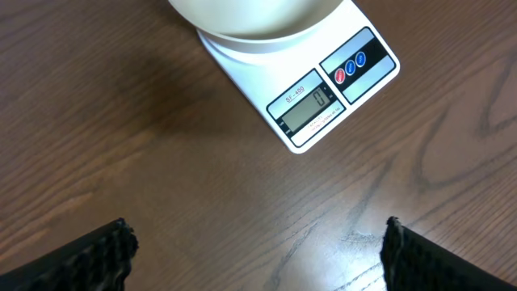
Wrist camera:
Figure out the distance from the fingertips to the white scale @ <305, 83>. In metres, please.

0.21 meters

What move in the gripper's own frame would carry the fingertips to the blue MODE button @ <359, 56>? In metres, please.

right: 0.11 meters, up: 0.03 meters, forward: 0.22 meters

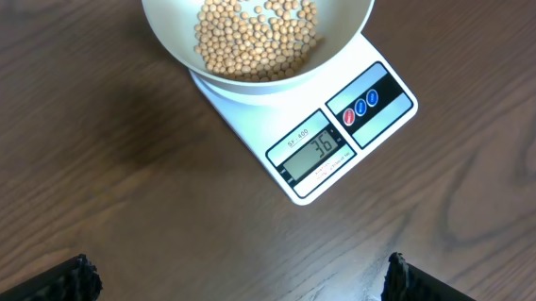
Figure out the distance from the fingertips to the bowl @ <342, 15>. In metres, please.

0.23 meters

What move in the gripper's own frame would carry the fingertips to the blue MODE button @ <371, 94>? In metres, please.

right: 0.12 meters, up: 0.01 meters, forward: 0.22 meters

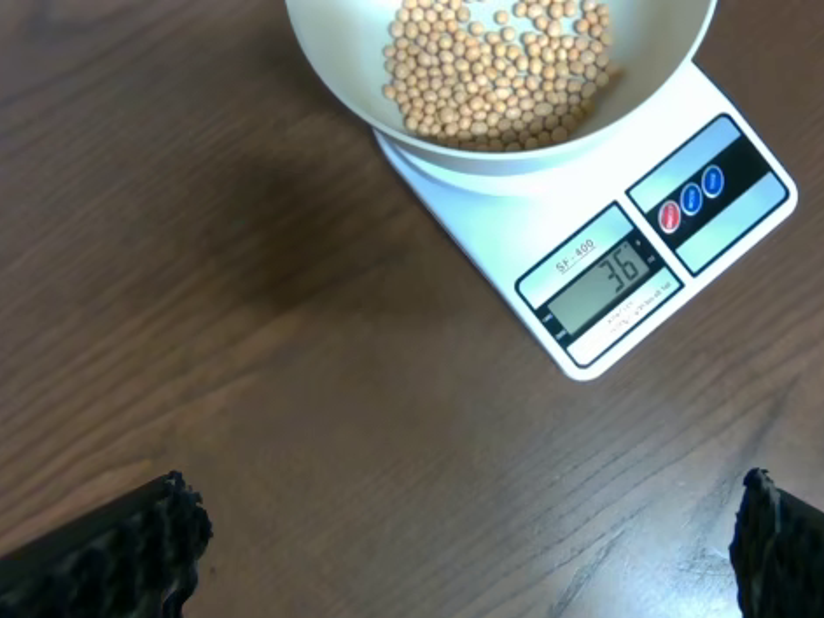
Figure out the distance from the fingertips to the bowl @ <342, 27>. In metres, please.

0.24 meters

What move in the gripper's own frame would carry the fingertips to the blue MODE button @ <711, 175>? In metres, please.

right: 0.12 meters, up: 0.01 meters, forward: 0.22 meters

